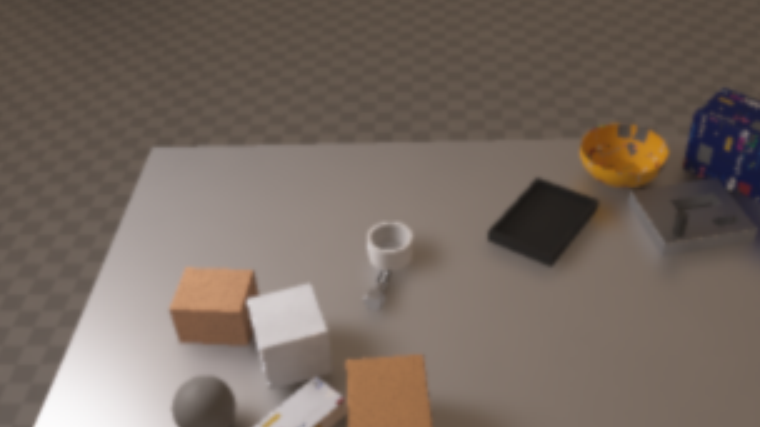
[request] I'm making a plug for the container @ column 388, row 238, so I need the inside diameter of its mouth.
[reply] 4.3 cm.
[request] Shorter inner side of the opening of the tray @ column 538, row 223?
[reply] 7.0 cm.
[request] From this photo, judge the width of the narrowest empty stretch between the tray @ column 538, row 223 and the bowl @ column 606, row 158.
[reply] 2.8 cm.
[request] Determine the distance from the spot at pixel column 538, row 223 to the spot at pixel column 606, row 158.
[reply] 15.1 cm.
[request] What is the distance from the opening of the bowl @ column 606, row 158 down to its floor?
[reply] 3.7 cm.
